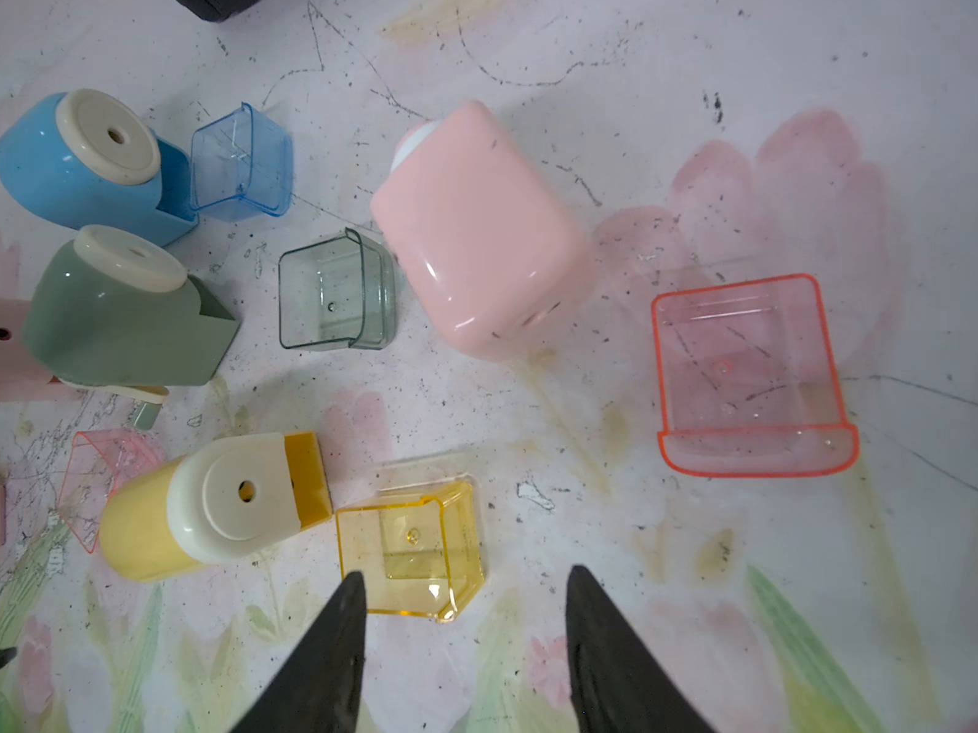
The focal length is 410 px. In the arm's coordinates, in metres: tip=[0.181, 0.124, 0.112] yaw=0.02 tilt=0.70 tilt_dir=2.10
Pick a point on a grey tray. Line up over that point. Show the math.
Grey tray: pixel (333, 298)
Spot straight below the gripper: (549, 507)
Gap right in the image ≈ -0.124 m
Gap up in the image ≈ 0.102 m
Image right, in the arm's axes = (cos(yaw), sin(yaw)) = (cos(0.02), sin(0.02)) = (1.000, 0.020)
Image up, in the arm's axes = (-sin(yaw), cos(yaw)) = (-0.020, 1.000)
Move = gap right × image right + gap up × image up = -0.124 × (1.000, 0.020) + 0.102 × (-0.020, 1.000) = (-0.126, 0.100) m
New position = tip + move = (0.181, 0.124) + (-0.126, 0.100) = (0.055, 0.224) m
Distance to move = √((-0.126)² + 0.100²) = 0.161 m
Lined up already (within 0.02 m)? 0.161 ≥ 0.02, so no
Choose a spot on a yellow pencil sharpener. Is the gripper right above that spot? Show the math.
Yellow pencil sharpener: pixel (198, 517)
Spot straight below the gripper: (549, 507)
Gap right in the image ≈ -0.117 m
Gap up in the image ≈ 0.001 m
Image right, in the arm's axes = (cos(yaw), sin(yaw)) = (cos(0.02), sin(0.02)) = (1.000, 0.020)
Image up, in the arm's axes = (-sin(yaw), cos(yaw)) = (-0.020, 1.000)
Move = gap right × image right + gap up × image up = -0.117 × (1.000, 0.020) + 0.001 × (-0.020, 1.000) = (-0.117, -0.001) m
New position = tip + move = (0.181, 0.124) + (-0.117, -0.001) = (0.064, 0.123) m
Distance to move = √((-0.117)² + (-0.001)²) = 0.117 m
Lined up (within 0.02 m)? 0.117 ≥ 0.02, so no
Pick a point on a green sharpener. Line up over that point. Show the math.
Green sharpener: pixel (127, 317)
Spot straight below the gripper: (549, 507)
Gap right in the image ≈ -0.200 m
Gap up in the image ≈ 0.083 m
Image right, in the arm's axes = (cos(yaw), sin(yaw)) = (cos(0.02), sin(0.02)) = (1.000, 0.020)
Image up, in the arm's axes = (-sin(yaw), cos(yaw)) = (-0.020, 1.000)
Move = gap right × image right + gap up × image up = -0.200 × (1.000, 0.020) + 0.083 × (-0.020, 1.000) = (-0.202, 0.079) m
New position = tip + move = (0.181, 0.124) + (-0.202, 0.079) = (-0.021, 0.203) m
Distance to move = √((-0.202)² + 0.079²) = 0.217 m
Lined up already (within 0.02 m)? 0.217 ≥ 0.02, so no
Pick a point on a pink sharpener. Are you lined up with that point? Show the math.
Pink sharpener: pixel (478, 231)
Spot straight below the gripper: (549, 507)
Gap right in the image ≈ -0.004 m
Gap up in the image ≈ 0.090 m
Image right, in the arm's axes = (cos(yaw), sin(yaw)) = (cos(0.02), sin(0.02)) = (1.000, 0.020)
Image up, in the arm's axes = (-sin(yaw), cos(yaw)) = (-0.020, 1.000)
Move = gap right × image right + gap up × image up = -0.004 × (1.000, 0.020) + 0.090 × (-0.020, 1.000) = (-0.006, 0.090) m
New position = tip + move = (0.181, 0.124) + (-0.006, 0.090) = (0.175, 0.214) m
Distance to move = √((-0.006)² + 0.090²) = 0.090 m
Lined up (within 0.02 m)? 0.090 ≥ 0.02, so no
